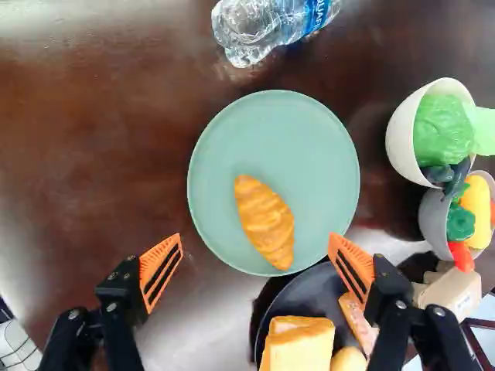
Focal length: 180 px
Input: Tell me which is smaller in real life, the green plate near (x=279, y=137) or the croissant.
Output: The croissant
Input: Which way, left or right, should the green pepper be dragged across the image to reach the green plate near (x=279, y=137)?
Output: Left
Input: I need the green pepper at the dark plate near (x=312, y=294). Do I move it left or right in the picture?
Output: Left
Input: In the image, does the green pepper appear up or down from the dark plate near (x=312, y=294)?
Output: Up
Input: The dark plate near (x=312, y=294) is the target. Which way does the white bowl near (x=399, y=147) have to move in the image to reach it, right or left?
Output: Left
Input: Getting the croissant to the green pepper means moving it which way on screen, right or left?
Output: Right
